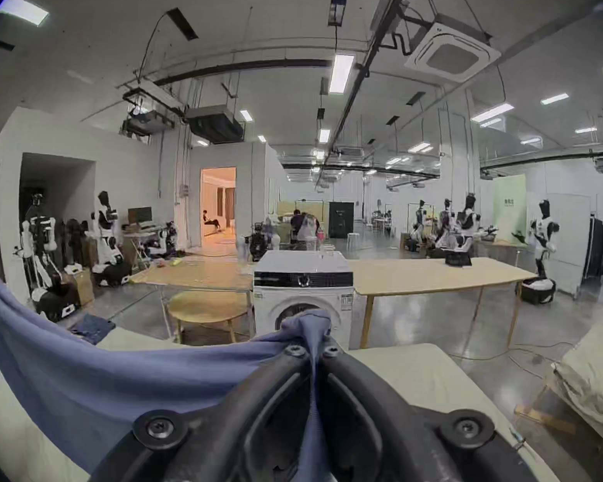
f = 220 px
How far is the point at x=430, y=333 from me, looking through this camera? Say it as you would aloud. -> one hundred ninety centimetres
Please report the distance between the lens and the point at x=381, y=196. Say it as you would aloud. -> seven hundred fifty-seven centimetres
I want to know how far the point at x=473, y=145 is from the camera. Say it as you would aloud. -> four hundred seventy-three centimetres
